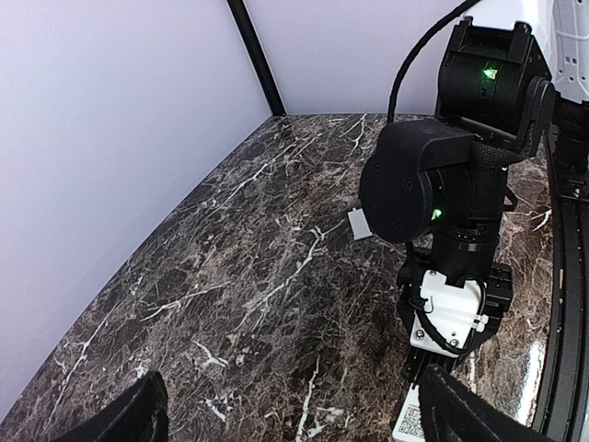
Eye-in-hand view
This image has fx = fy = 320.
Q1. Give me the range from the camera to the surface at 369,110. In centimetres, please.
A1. 79.9 cm

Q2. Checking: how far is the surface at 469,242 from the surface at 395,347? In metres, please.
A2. 0.163 m

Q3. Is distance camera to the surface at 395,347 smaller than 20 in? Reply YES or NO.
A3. YES

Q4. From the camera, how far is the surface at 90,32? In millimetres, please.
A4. 469 mm

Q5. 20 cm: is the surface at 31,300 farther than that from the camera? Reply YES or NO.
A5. YES

